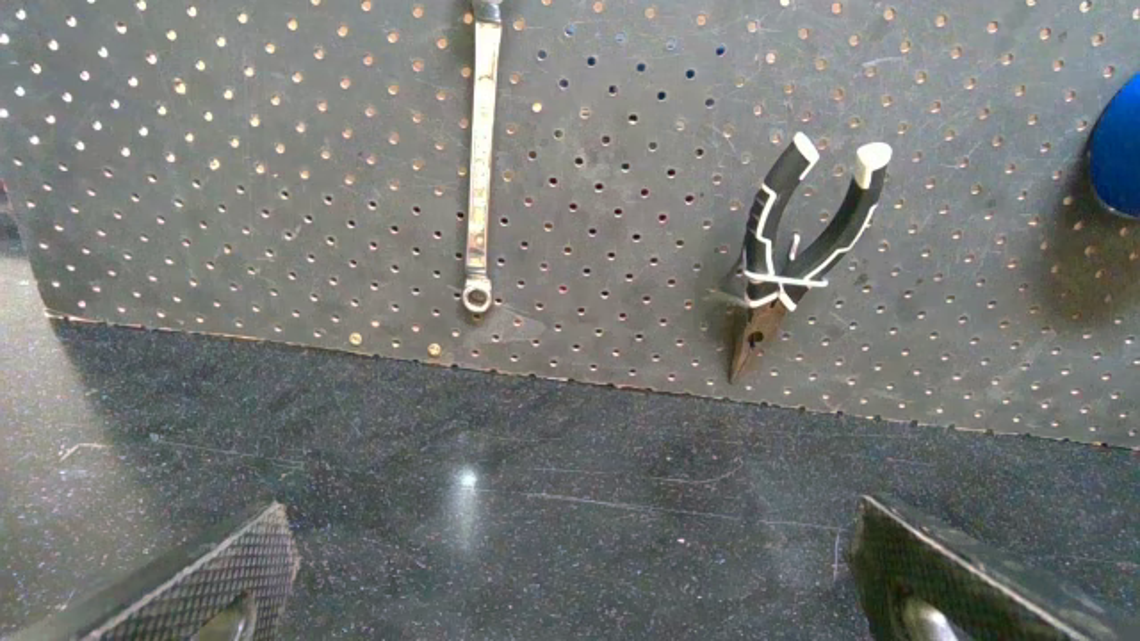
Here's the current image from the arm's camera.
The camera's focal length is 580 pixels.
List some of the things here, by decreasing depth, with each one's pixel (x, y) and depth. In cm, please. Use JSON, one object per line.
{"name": "metal pegboard", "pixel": [294, 171], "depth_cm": 33.2}
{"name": "metal wrench", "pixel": [480, 136], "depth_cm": 31.3}
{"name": "black pliers", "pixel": [779, 278], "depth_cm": 30.9}

